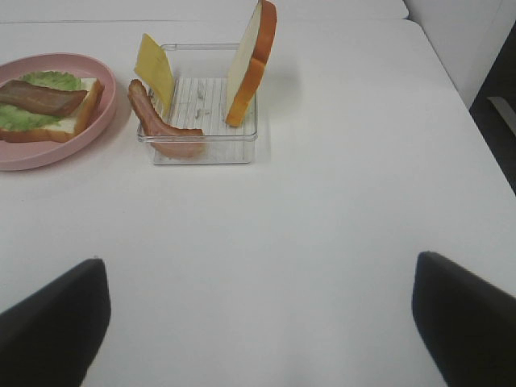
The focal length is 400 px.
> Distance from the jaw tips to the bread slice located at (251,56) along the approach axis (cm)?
35.5
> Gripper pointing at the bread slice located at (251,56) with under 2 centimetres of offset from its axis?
no
